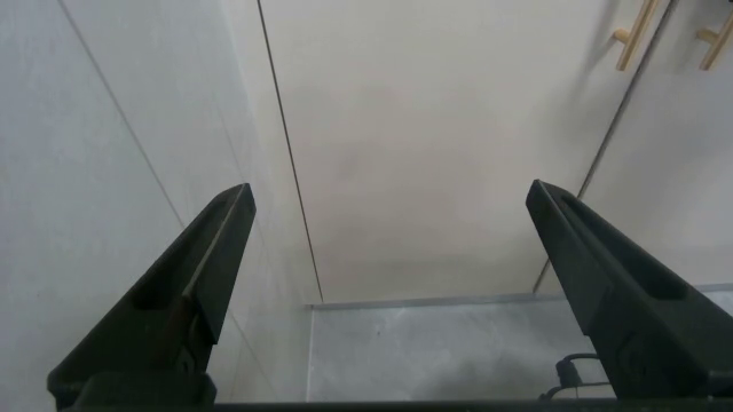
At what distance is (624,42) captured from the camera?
493mm

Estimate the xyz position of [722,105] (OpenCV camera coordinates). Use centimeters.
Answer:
(56.0, -16.5, 57.8)

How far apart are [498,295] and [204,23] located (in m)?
0.754

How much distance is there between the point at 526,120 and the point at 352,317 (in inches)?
20.14

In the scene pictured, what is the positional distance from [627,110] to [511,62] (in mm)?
222

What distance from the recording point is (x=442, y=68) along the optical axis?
1.686 ft

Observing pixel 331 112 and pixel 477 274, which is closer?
pixel 331 112

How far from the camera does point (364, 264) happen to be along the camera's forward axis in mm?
803

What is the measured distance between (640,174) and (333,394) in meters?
0.690

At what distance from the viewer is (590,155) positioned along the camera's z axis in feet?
2.070

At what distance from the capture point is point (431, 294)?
33.09 inches

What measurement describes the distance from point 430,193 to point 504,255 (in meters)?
0.262

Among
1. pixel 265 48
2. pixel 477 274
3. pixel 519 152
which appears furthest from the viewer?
pixel 477 274

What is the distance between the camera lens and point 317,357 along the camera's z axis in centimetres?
74.3

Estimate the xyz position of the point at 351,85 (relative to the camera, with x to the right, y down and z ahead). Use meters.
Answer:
(-0.018, -0.176, 0.524)

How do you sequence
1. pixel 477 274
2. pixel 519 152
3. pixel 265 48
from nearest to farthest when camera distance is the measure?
pixel 265 48
pixel 519 152
pixel 477 274

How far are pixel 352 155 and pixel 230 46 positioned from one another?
23.1 centimetres

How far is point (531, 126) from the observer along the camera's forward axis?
586mm

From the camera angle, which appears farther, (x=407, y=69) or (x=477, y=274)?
(x=477, y=274)

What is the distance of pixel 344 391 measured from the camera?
0.699 metres

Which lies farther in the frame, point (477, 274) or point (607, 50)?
point (477, 274)

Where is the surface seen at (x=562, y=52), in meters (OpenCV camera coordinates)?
(0.272, -0.218, 0.507)

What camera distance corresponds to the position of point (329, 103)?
0.542 metres
